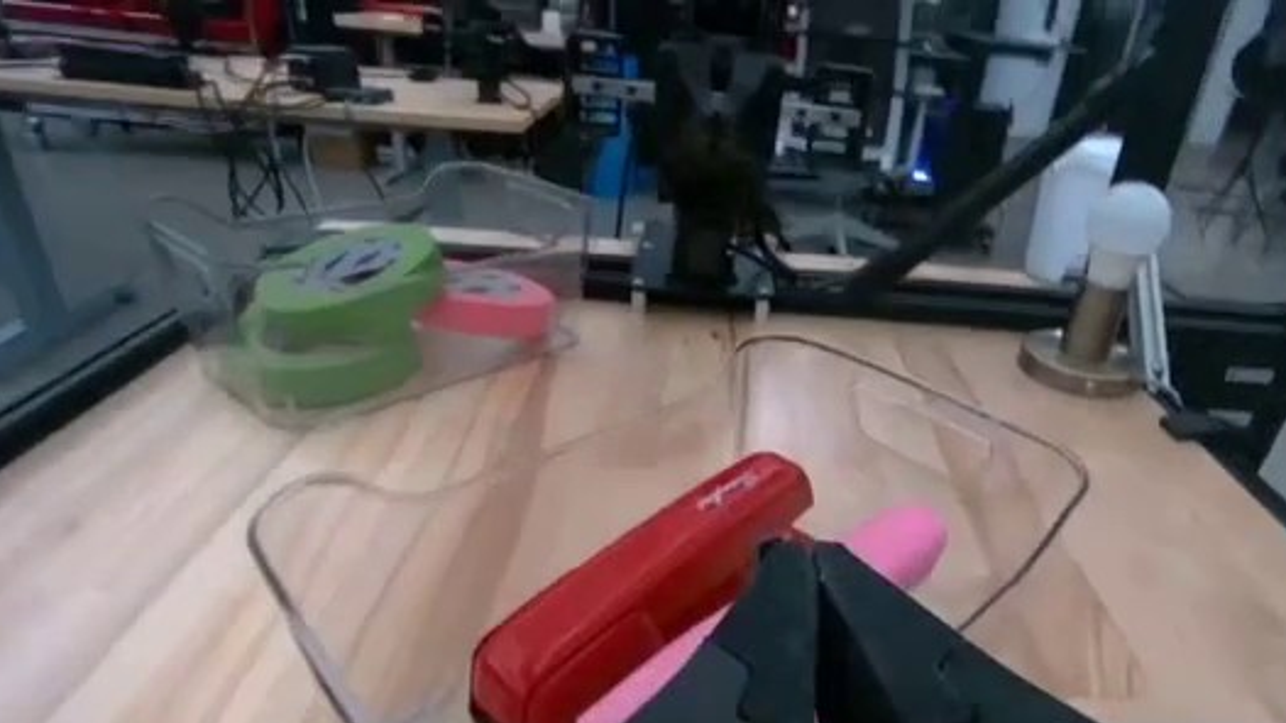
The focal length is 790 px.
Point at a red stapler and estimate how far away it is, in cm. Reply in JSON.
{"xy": [668, 575], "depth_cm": 30.5}
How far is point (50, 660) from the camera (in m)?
0.31
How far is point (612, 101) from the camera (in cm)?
47.5
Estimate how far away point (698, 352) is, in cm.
61.8
